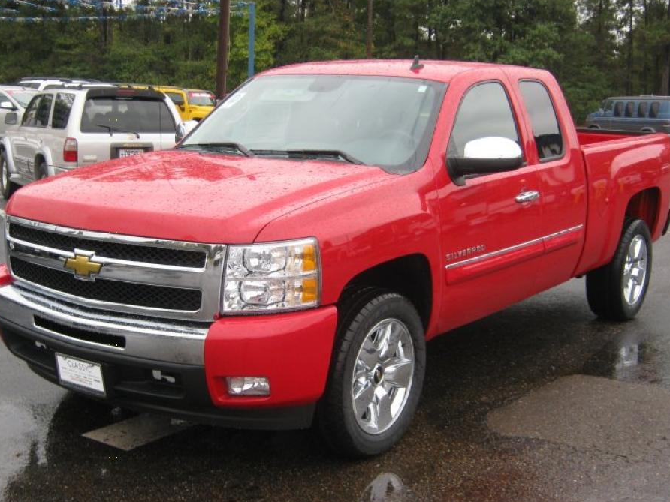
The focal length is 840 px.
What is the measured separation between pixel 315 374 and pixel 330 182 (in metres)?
0.91

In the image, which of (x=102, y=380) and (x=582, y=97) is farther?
(x=582, y=97)

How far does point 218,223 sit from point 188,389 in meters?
0.67

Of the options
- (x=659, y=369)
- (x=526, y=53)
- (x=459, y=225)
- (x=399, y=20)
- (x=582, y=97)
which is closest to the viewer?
(x=459, y=225)

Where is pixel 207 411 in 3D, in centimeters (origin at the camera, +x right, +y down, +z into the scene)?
(-52, 66, 345)

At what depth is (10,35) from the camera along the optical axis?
58.6 m

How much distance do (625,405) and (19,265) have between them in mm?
3274

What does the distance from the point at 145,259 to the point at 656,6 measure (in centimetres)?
6667

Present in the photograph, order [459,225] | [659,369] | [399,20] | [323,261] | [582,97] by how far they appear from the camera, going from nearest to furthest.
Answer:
[323,261], [459,225], [659,369], [582,97], [399,20]

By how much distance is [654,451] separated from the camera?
4.03 m

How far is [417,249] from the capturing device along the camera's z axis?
3975 millimetres

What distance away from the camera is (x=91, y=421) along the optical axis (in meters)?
4.28

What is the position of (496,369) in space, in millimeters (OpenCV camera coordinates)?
(1016, 745, 5282)

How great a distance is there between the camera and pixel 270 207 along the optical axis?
137 inches

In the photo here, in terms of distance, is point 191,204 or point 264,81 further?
point 264,81

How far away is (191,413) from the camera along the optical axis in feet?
11.3

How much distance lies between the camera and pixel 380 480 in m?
3.68

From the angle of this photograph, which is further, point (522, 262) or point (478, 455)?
point (522, 262)

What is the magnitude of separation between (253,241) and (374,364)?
92 centimetres

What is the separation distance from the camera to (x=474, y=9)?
40.4 metres

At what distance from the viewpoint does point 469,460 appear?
12.8ft

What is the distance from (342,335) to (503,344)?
2.50 m

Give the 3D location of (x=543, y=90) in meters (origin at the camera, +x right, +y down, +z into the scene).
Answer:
(1.36, -1.05, 5.50)
